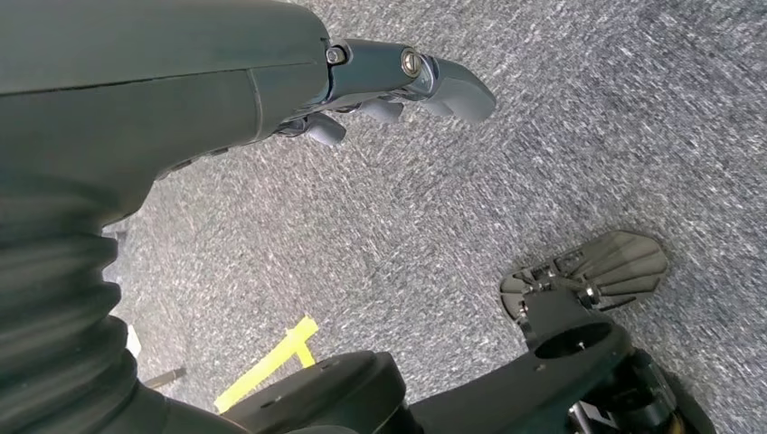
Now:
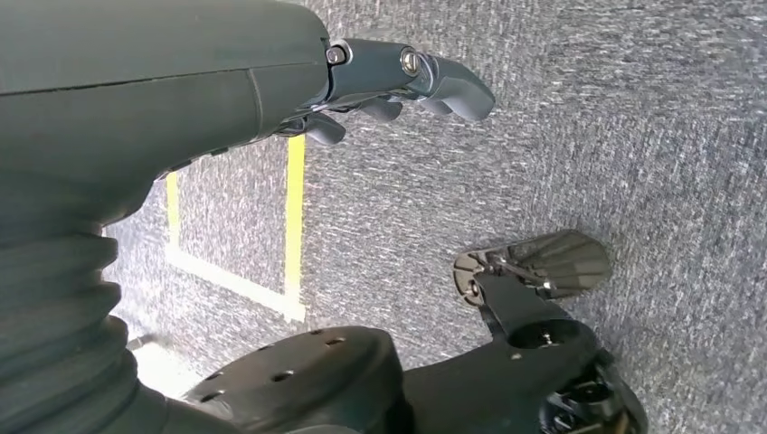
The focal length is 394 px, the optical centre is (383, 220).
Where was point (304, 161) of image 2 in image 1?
hidden
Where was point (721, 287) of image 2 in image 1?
out of view
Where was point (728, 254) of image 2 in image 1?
out of view
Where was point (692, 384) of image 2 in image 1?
out of view
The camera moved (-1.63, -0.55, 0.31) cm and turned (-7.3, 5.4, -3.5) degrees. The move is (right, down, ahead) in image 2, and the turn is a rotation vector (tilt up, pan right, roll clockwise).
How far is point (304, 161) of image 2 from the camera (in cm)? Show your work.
Match in image 1: hidden, so can't triangulate
Depth by eye ≈ 84.7 cm
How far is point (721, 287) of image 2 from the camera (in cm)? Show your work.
Match in image 1: out of view, so can't triangulate
Depth by eye ≈ 53.6 cm
